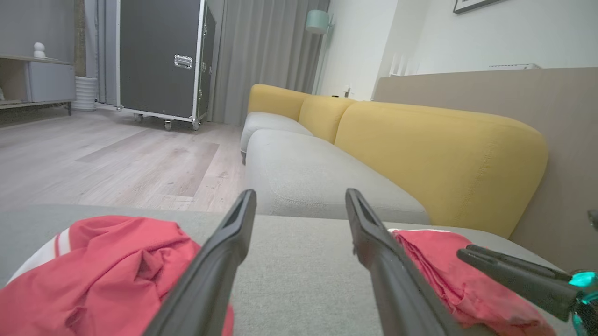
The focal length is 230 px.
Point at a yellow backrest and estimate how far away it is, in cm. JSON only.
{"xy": [464, 157], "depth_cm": 71.8}
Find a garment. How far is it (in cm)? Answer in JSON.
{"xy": [94, 293], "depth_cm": 16.3}
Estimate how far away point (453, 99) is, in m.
1.145
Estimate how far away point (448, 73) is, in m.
1.189
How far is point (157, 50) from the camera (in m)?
2.043
